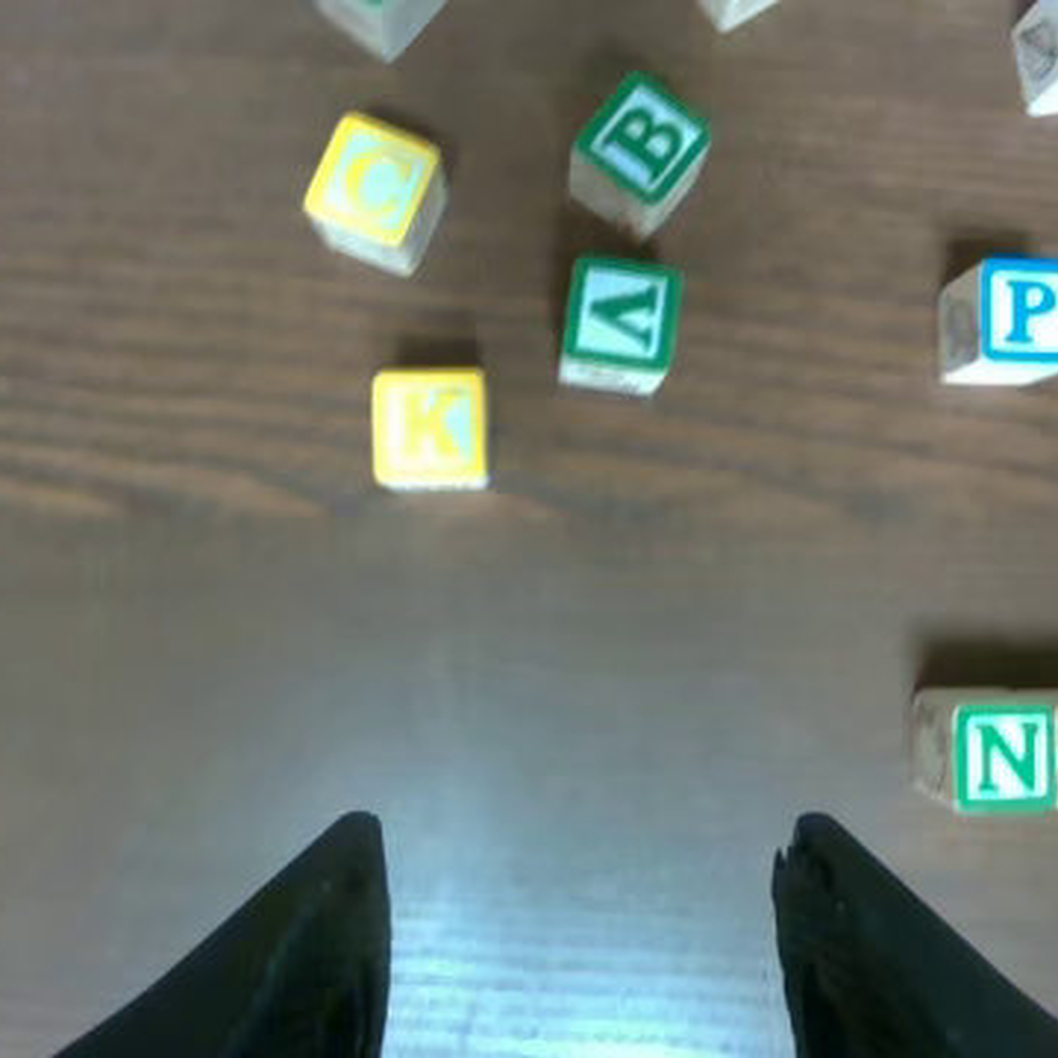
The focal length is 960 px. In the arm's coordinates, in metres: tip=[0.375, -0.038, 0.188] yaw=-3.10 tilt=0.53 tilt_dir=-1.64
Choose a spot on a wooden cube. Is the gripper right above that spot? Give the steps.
Wooden cube: pixel (377, 189)
Spot straight below the gripper: (532, 687)
Offset right in the picture: about -0.045 m
Offset up in the picture: about 0.140 m
Picture right, in the arm's axes = (cos(yaw), sin(yaw)) = (cos(-3.10), sin(-3.10)) = (-0.999, -0.042)
Picture up, in the arm's axes = (-sin(yaw), cos(yaw)) = (0.042, -0.999)
Move = offset right * picture right + offset up * picture up = -0.045 * (-0.999, -0.042) + 0.140 * (0.042, -0.999) = (0.051, -0.138) m
Goal = tip + move = (0.375, -0.038) + (0.051, -0.138) = (0.426, -0.176) m
Distance to move = sqrt(0.051^2 + (-0.138)^2) = 0.147 m
Lined up (within 0.02 m)? 0.147 >= 0.02, so no
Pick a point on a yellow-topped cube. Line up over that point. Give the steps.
Yellow-topped cube: pixel (430, 398)
Spot straight below the gripper: (532, 687)
Offset right in the picture: about -0.030 m
Offset up in the picture: about 0.081 m
Picture right, in the arm's axes = (cos(yaw), sin(yaw)) = (cos(-3.10), sin(-3.10)) = (-0.999, -0.042)
Picture up, in the arm's axes = (-sin(yaw), cos(yaw)) = (0.042, -0.999)
Move = offset right * picture right + offset up * picture up = -0.030 * (-0.999, -0.042) + 0.081 * (0.042, -0.999) = (0.033, -0.080) m
Goal = tip + move = (0.375, -0.038) + (0.033, -0.080) = (0.408, -0.118) m
Distance to move = sqrt(0.033^2 + (-0.080)^2) = 0.087 m
Lined up before moving (within 0.02 m)? 0.087 >= 0.02, so no
